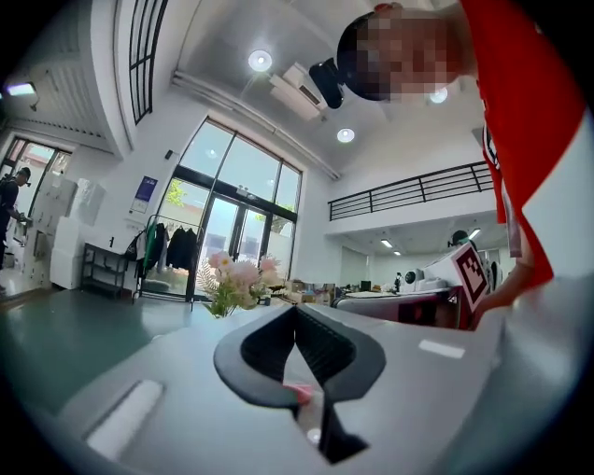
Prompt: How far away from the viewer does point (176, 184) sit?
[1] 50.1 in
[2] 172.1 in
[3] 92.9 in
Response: [3]

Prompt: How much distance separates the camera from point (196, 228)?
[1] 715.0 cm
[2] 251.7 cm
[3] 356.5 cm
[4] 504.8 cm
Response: [2]

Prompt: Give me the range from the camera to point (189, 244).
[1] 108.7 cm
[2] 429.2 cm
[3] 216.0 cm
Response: [3]

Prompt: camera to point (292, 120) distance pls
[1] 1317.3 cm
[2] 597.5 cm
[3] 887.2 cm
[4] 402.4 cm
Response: [4]

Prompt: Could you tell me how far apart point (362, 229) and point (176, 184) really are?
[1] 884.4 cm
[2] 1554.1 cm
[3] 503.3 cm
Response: [3]

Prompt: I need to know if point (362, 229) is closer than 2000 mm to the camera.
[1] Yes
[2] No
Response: [2]

